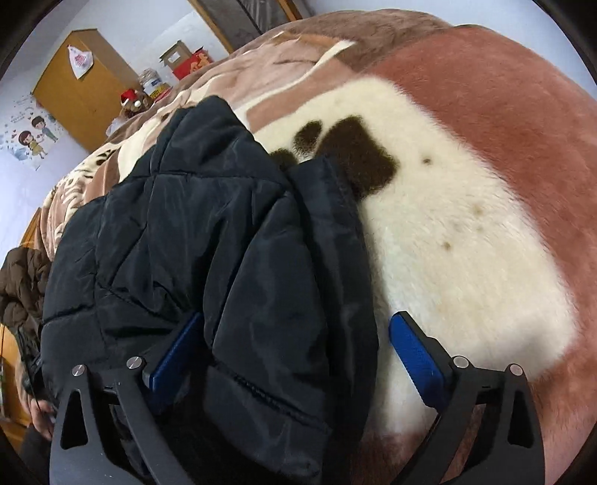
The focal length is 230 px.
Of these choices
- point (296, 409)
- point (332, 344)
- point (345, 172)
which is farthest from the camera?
point (345, 172)

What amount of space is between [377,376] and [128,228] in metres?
0.188

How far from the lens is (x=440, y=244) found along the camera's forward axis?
0.097m

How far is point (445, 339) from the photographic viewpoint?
83mm

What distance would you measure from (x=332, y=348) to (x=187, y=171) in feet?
0.434

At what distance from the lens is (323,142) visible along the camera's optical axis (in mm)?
167

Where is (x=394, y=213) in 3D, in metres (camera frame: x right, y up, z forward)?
(0.053, 0.019, 0.116)

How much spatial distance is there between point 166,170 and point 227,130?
0.051m

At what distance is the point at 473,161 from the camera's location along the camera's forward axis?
92mm

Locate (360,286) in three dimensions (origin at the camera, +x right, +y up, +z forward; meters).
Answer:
(0.030, -0.017, 0.102)

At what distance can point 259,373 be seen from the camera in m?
0.081

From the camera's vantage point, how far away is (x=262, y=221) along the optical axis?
11.0cm

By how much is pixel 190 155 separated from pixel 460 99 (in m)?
0.188

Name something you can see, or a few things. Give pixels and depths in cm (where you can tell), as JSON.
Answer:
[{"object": "jacket", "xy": [209, 239], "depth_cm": 11.0}, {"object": "yellow wooden cupboard", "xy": [82, 86]}]

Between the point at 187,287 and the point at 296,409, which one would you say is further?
the point at 187,287

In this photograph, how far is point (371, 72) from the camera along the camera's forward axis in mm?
167

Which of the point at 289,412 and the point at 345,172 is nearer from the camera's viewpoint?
the point at 289,412

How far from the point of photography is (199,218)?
4.54 inches
